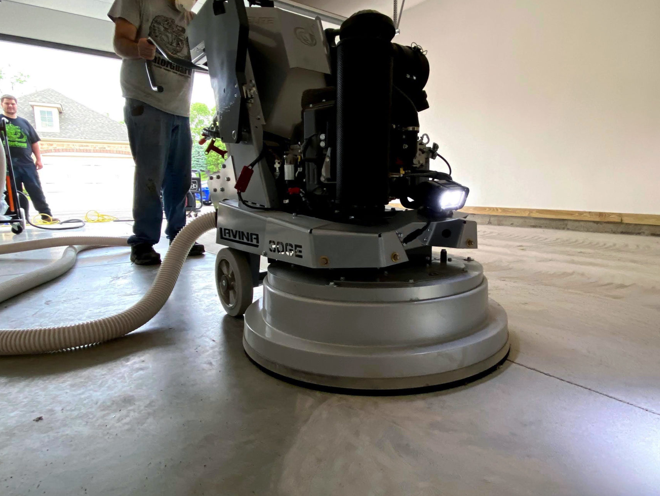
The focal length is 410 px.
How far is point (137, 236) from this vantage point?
245cm

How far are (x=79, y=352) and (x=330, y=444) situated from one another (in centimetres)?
87

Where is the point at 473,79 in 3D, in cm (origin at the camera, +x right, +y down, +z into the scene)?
(178, -206, 490)

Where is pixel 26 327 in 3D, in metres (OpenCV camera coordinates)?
(-0.97, 0.25, 1.41)

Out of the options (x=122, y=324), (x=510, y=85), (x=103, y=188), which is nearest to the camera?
(x=122, y=324)

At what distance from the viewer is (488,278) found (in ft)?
6.63

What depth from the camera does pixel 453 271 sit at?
111 centimetres

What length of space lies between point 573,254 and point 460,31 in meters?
3.66

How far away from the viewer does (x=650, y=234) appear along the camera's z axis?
3422 mm

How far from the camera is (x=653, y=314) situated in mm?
1373

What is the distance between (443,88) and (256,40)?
14.9ft

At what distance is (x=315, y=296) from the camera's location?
1.00m

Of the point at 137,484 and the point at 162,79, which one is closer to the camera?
the point at 137,484

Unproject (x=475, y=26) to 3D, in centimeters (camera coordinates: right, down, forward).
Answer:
(177, -265, 478)

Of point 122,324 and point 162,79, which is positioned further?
point 162,79

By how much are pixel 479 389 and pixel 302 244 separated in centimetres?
55

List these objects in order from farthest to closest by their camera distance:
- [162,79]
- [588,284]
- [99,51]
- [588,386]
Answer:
[99,51]
[162,79]
[588,284]
[588,386]

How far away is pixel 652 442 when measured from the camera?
2.26 feet

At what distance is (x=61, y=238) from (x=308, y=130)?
2.37 meters

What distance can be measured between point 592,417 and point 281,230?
846 millimetres

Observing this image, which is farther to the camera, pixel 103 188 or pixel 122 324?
pixel 103 188

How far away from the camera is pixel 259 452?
72 cm

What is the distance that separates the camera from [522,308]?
1.49m
